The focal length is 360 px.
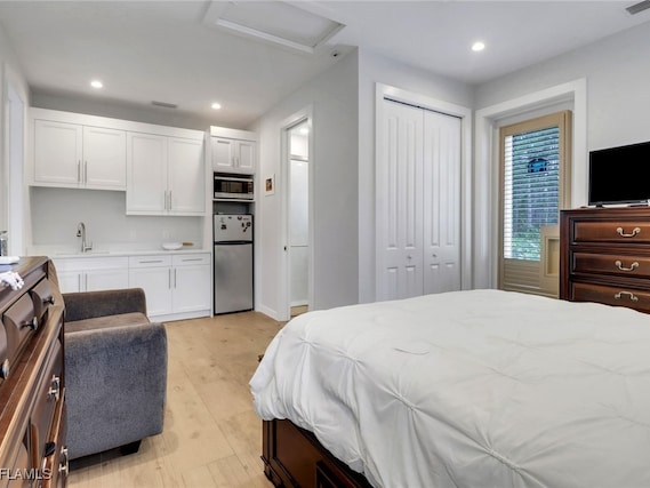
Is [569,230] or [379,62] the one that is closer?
[569,230]

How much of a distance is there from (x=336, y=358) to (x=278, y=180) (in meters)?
3.59

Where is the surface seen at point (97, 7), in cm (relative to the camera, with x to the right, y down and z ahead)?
(-163, -171, 264)

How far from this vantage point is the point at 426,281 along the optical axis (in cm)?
367

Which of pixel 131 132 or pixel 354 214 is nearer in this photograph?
pixel 354 214

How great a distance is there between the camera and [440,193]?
3752 millimetres

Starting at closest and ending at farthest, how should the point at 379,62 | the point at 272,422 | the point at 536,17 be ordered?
1. the point at 272,422
2. the point at 536,17
3. the point at 379,62

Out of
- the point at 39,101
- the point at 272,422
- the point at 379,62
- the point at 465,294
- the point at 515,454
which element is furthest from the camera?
the point at 39,101

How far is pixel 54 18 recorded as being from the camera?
2806mm

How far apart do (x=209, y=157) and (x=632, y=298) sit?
4.70 meters

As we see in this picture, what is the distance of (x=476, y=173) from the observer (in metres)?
3.93

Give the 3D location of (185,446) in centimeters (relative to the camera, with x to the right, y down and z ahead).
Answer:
(-77, 112, 201)

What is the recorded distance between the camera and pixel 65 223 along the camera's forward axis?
4.55 m

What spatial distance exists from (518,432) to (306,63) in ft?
11.5

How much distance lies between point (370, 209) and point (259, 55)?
68.8 inches

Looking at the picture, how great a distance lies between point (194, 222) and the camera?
5351mm

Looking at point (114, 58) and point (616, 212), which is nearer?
point (616, 212)

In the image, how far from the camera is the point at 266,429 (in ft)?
5.46

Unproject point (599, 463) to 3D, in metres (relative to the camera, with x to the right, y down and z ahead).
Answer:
(0.47, 0.38, 0.59)

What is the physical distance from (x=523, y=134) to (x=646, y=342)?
3.08 meters

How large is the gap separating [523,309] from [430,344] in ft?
2.56

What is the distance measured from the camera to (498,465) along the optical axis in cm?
68

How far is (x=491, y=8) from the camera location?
254 centimetres
